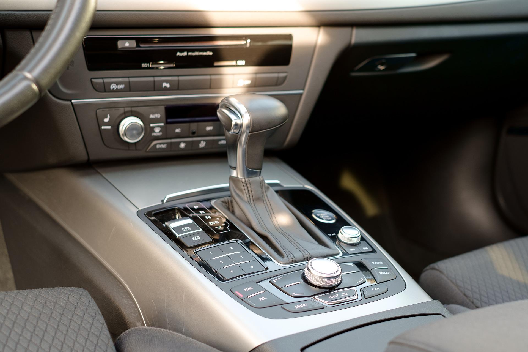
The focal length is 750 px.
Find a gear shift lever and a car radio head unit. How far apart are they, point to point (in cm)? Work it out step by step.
Gear shift lever: at (254, 190), depth: about 76.9 cm
Car radio head unit: at (186, 52), depth: about 79.6 cm
Offset across the image: about 16.3 cm
Depth offset = 79.6 - 76.9 = 2.7 cm
Distance = sqrt(offset across the image^2 + depth offset^2) = sqrt(16.3^2 + 2.7^2) = 16.5 cm
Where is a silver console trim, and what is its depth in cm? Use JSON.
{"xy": [179, 97], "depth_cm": 82.5}
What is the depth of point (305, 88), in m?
0.902
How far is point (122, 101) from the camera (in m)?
0.799
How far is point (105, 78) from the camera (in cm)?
77.6
